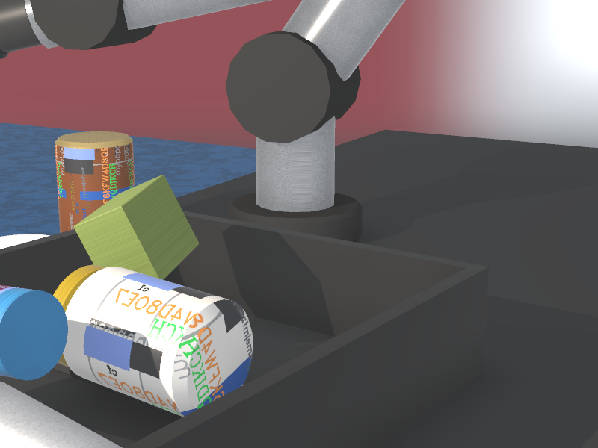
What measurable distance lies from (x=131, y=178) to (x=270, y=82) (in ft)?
0.54

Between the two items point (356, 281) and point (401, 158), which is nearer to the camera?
point (356, 281)

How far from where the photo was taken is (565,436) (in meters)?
0.60

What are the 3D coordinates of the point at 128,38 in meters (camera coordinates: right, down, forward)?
(-0.188, -0.205, 1.112)

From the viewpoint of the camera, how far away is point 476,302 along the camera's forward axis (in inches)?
26.32

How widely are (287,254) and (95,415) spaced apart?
20.7 cm

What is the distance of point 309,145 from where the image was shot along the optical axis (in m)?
0.98

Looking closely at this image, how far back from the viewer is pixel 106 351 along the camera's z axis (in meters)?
0.59

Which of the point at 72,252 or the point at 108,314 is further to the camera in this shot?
the point at 72,252

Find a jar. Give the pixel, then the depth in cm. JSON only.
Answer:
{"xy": [154, 337], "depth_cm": 57.2}

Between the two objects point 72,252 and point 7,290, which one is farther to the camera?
point 72,252

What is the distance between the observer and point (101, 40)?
1053 millimetres

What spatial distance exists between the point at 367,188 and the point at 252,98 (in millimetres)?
339

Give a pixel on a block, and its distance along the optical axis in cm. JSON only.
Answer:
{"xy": [139, 231], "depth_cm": 66.3}

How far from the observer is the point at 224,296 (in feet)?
2.65

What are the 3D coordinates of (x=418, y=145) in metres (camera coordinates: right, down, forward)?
(0.187, -0.123, 1.572)

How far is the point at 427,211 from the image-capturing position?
1146 mm

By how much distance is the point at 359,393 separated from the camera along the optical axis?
0.56 meters
